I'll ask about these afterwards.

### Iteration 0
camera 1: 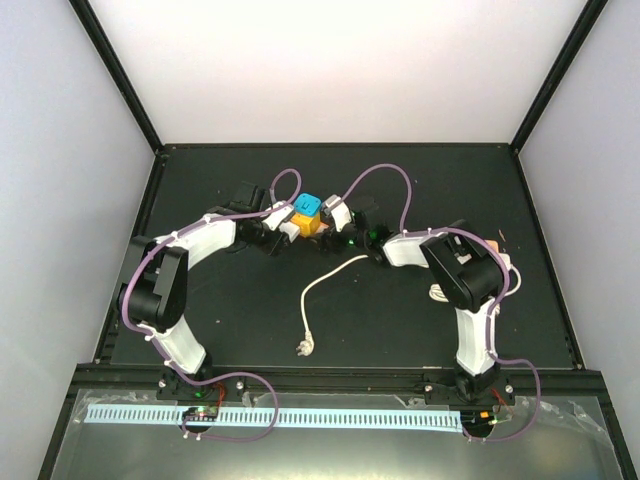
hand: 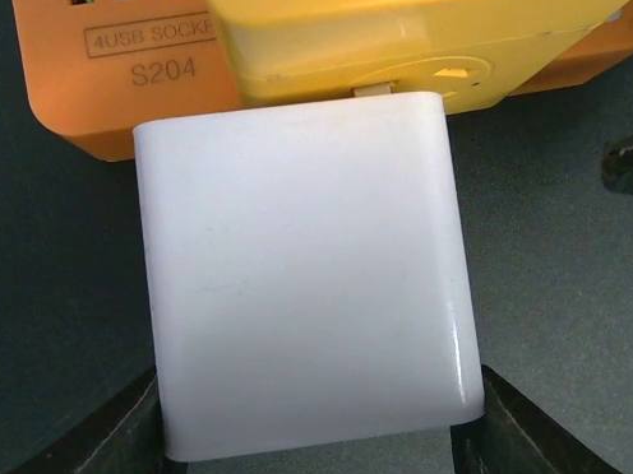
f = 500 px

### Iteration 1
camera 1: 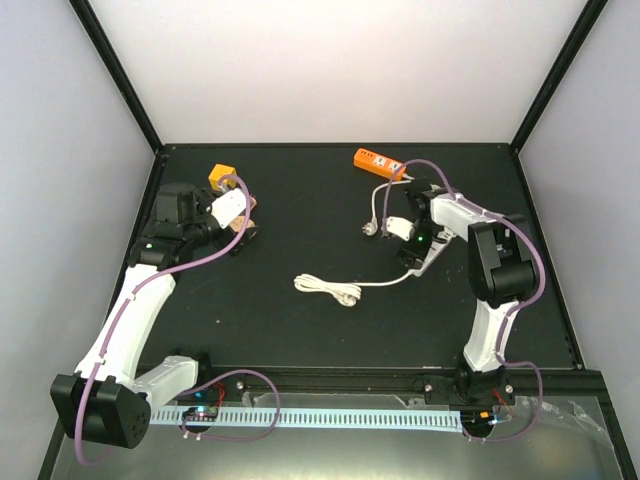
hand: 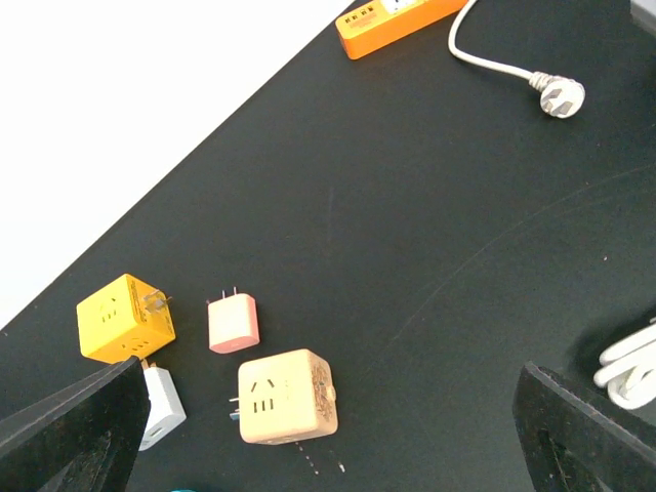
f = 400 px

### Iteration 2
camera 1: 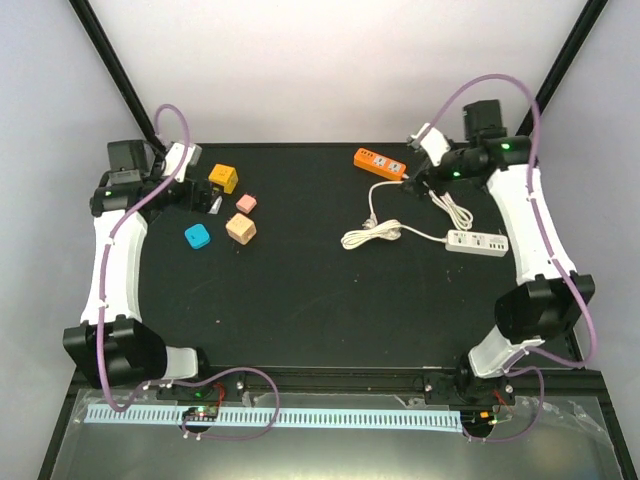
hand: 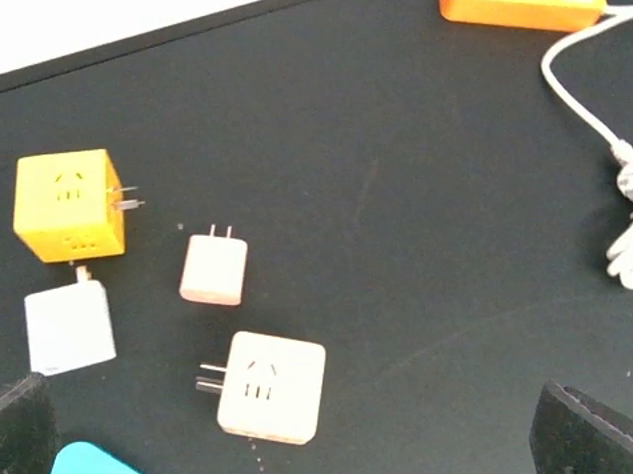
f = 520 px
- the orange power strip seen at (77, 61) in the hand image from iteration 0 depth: 4 inches
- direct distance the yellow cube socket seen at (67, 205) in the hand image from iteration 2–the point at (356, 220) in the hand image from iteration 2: 9 inches
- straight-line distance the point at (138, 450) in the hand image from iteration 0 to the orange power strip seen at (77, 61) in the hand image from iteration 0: 3 inches
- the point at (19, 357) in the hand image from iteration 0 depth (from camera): 5 inches
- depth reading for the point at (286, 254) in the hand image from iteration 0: 3 inches
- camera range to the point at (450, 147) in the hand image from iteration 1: 16 inches
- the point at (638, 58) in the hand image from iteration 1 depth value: 15 inches
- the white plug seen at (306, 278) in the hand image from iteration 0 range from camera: 3 inches
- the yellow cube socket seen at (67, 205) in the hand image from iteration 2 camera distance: 13 inches
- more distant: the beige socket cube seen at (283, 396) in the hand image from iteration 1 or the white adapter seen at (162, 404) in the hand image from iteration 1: the white adapter
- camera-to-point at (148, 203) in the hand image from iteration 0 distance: 3 inches
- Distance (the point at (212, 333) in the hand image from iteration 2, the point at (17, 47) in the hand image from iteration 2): 12 inches
